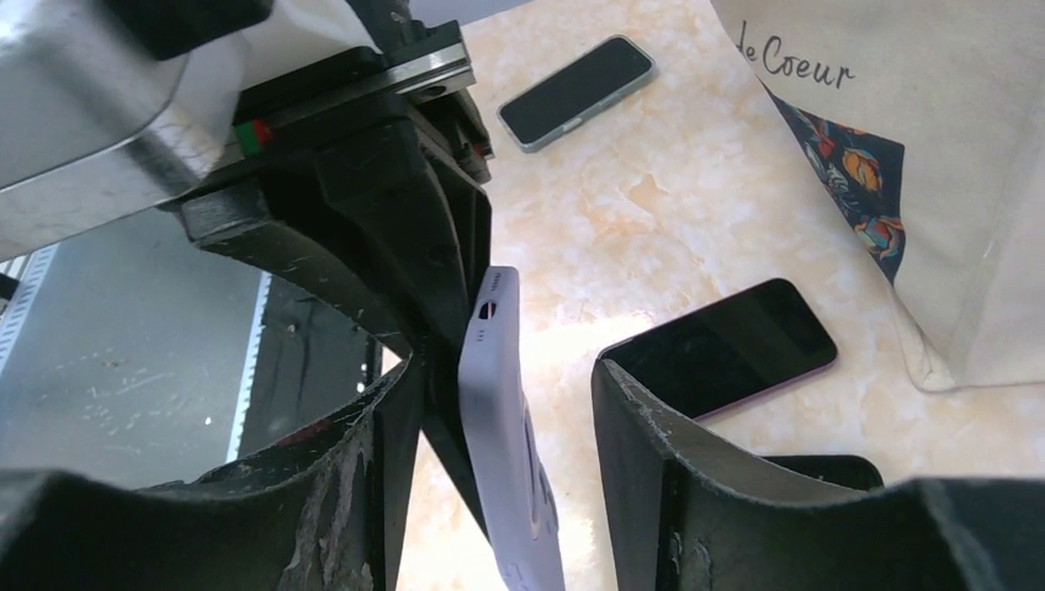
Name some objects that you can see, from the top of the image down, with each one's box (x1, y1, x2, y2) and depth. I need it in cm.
1. beige canvas bag: [712, 0, 1045, 389]; 22.8 cm
2. black smartphone: [498, 36, 656, 153]; 51.5 cm
3. black smartphone: [600, 278, 837, 419]; 35.6 cm

